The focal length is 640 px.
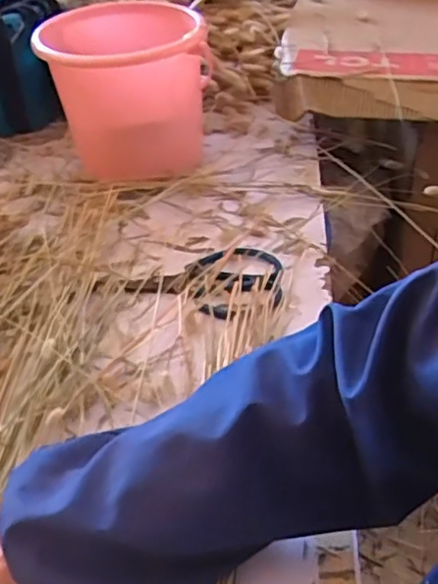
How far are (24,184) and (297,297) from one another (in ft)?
1.457

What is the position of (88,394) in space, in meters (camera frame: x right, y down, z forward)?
(-0.115, 0.092, 0.591)

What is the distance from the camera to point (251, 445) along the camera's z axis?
395 mm

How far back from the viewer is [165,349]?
0.644 metres

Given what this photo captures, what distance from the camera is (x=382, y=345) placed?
0.349 meters

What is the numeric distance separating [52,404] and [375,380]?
31.9 cm

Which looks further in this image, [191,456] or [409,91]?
[409,91]

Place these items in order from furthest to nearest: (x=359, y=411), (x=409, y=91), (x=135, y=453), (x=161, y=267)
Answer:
1. (x=409, y=91)
2. (x=161, y=267)
3. (x=135, y=453)
4. (x=359, y=411)

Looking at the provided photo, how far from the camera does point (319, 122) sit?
93.7 cm

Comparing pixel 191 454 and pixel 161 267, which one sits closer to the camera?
pixel 191 454

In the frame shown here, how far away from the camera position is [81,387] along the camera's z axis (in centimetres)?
58.1

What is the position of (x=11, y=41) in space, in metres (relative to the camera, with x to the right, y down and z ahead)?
(-0.282, -0.343, 0.906)

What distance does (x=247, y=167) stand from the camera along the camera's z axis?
0.917 metres

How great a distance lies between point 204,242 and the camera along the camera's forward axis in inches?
30.95

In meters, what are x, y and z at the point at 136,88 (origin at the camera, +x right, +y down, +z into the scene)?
(-0.097, -0.244, 0.778)

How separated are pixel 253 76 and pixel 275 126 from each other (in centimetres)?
9.9

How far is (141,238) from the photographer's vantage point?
2.607ft

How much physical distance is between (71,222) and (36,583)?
49.2cm

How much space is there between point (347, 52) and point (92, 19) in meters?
0.373

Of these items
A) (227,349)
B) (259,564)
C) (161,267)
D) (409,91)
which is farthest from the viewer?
(409,91)

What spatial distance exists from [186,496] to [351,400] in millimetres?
121

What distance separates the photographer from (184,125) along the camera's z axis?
0.876 m

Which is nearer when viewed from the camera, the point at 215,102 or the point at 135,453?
the point at 135,453
